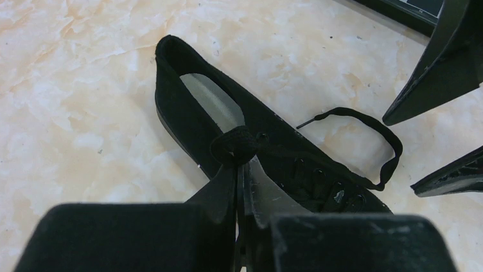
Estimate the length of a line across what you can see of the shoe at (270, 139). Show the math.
Actual size: about 20.9 cm
Edge pixels: (155, 92), (384, 186)
Apparent size = sqrt((384 - 155)^2 + (186 - 92)^2) = 248 px
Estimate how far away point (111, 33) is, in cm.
28.8
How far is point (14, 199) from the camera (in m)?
0.221
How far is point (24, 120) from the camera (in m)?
0.247
